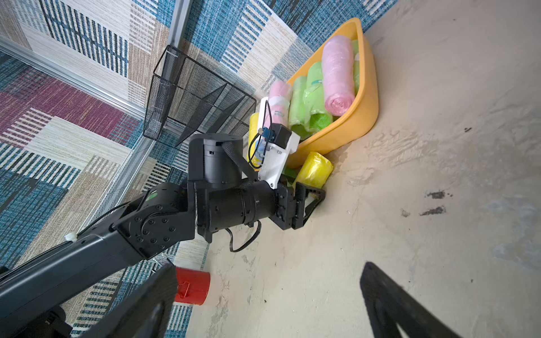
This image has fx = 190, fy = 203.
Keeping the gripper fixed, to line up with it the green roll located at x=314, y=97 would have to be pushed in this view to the left.
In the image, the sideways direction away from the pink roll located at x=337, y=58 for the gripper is left.
